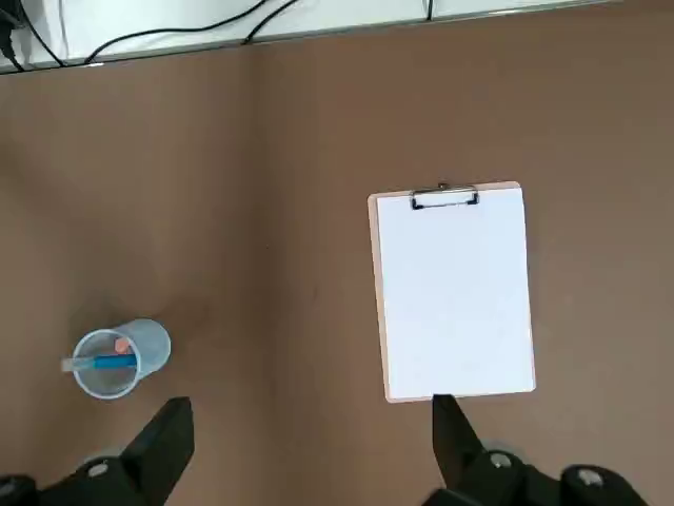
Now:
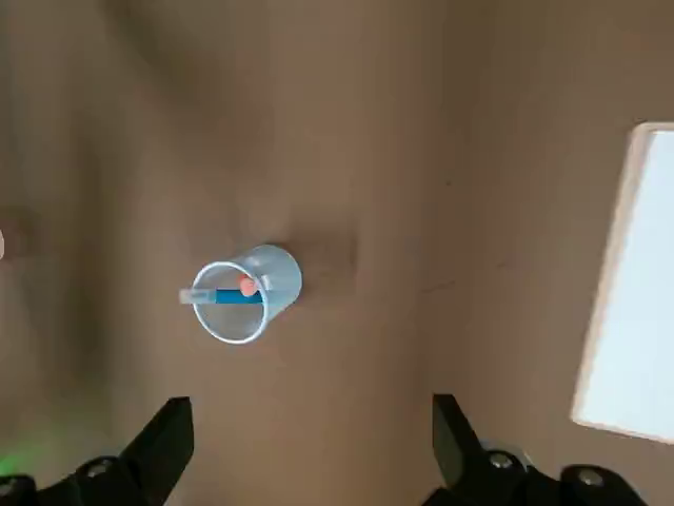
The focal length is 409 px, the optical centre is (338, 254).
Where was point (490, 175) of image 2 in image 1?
[292, 239]
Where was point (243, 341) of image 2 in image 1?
[119, 395]
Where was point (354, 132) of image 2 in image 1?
[196, 223]
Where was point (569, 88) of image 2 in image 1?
[326, 180]
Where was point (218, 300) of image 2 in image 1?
[96, 366]
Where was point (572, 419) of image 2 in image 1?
[386, 401]
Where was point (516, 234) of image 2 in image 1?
[318, 275]
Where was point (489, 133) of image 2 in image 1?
[286, 212]
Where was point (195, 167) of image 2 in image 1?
[69, 266]
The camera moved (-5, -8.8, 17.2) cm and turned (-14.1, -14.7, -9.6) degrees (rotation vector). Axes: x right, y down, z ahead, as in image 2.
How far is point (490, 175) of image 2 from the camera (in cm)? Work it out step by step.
Same point in image 1: (292, 239)
Lens distortion: small
Without the rotation = (292, 239) rotated by (14.1, 14.7, 9.6) degrees = (410, 136)
Shift in x = 410 - 490 = -80 px
Pixels from centre = 410 - 338 = 72 px
Depth = (focal length * move right - pixels from centre * move ahead) / shift = (409 * (-5) - 72 * 17.2) / (-80) = (-2045 - 1238.4) / (-80) = -3283.4 / (-80) = 41.0 cm
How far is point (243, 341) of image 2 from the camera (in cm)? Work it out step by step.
Same point in image 1: (119, 395)
Lens distortion: small
Without the rotation = (119, 395) rotated by (14.1, 14.7, 9.6) degrees = (236, 256)
Shift in y = 256 - 341 = -85 px
Pixels from centre = 256 - 254 = 2 px
Depth = (focal length * move down - pixels from centre * move ahead) / shift = (409 * (-8.8) - 2 * 17.2) / (-85) = (-3599.2 - 34.4) / (-85) = -3633.6 / (-85) = 42.7 cm
